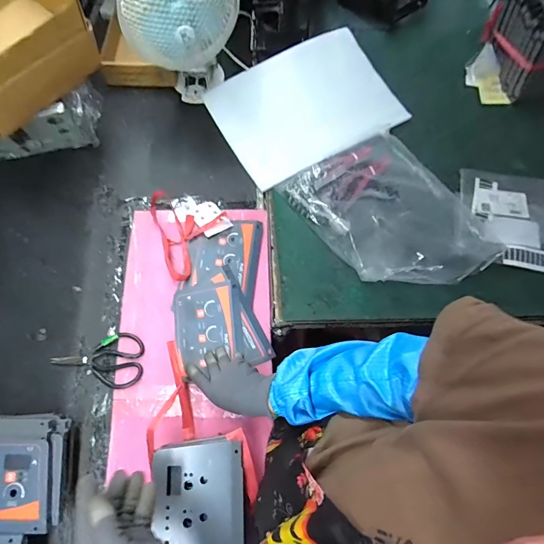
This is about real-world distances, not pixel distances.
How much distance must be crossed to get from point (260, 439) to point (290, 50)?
0.876m

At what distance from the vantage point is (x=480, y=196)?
861mm

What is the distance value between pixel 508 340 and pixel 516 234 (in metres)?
0.663

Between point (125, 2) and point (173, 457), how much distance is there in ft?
2.511

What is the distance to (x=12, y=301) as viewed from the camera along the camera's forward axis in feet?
2.135

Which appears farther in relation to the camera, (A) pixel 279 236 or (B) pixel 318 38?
(B) pixel 318 38

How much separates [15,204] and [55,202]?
3.57 inches

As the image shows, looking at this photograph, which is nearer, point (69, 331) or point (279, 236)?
point (69, 331)

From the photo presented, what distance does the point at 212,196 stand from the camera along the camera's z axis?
809mm

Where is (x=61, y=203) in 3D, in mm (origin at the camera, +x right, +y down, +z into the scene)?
(-468, -148, 758)

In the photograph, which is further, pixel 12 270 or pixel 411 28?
pixel 411 28

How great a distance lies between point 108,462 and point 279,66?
3.105 ft

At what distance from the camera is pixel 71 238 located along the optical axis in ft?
2.352

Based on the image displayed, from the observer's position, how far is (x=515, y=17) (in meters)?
0.954

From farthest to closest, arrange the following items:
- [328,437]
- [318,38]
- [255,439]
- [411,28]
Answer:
[411,28] → [318,38] → [255,439] → [328,437]

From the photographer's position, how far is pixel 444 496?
0.222 meters

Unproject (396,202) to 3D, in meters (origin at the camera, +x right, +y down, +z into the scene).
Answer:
(0.250, -0.136, 0.794)

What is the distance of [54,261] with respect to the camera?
690 millimetres

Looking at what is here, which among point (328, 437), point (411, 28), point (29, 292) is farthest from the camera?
point (411, 28)

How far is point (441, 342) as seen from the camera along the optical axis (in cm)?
33.3

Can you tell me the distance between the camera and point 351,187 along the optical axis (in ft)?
2.624

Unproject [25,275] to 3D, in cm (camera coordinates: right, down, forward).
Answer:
(-50.2, 0.7, 67.3)

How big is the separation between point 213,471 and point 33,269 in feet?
1.770
